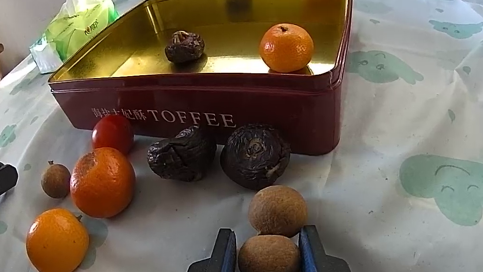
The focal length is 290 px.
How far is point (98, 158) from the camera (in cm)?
14.2
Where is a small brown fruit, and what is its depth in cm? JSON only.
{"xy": [55, 179], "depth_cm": 15.7}
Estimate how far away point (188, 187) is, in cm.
15.6
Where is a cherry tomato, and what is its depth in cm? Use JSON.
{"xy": [112, 134], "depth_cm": 16.8}
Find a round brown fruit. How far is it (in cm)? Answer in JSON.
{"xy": [269, 262], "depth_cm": 10.4}
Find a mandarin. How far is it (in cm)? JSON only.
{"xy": [286, 47], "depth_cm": 19.5}
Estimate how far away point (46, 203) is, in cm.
16.7
